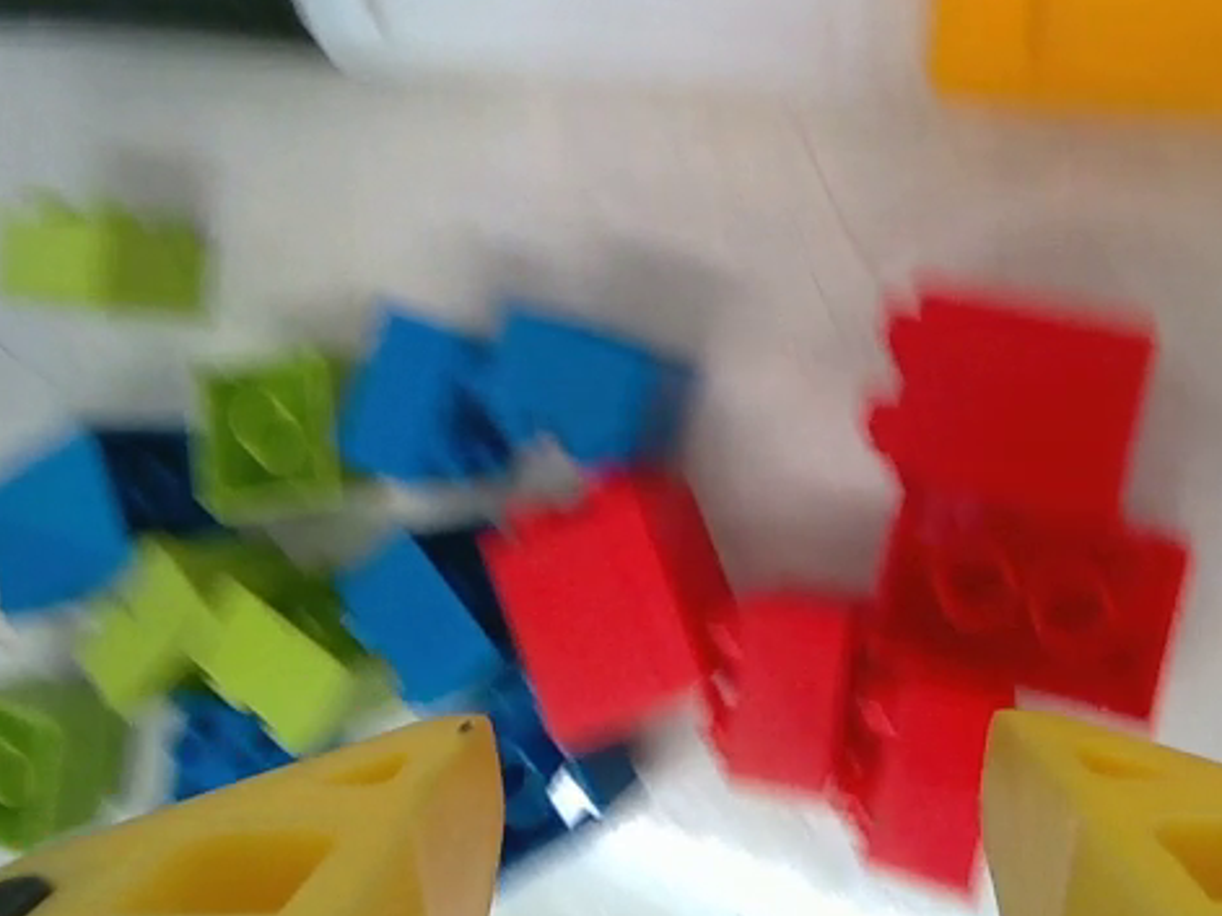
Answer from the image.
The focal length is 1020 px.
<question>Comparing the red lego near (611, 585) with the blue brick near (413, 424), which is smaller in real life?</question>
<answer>blue brick</answer>
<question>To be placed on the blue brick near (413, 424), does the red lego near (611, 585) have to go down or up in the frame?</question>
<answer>up</answer>
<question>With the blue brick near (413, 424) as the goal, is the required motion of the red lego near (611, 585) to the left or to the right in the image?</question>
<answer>left</answer>
